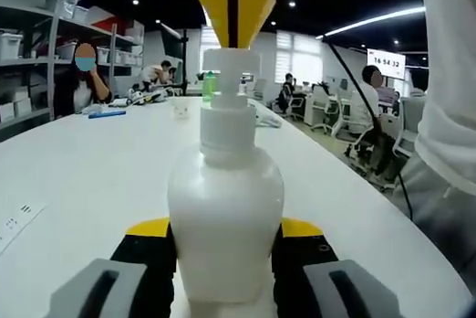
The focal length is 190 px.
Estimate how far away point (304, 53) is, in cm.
562.3
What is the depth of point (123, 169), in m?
0.348
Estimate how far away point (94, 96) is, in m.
1.198
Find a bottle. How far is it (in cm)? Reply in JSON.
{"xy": [225, 184], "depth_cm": 8.5}
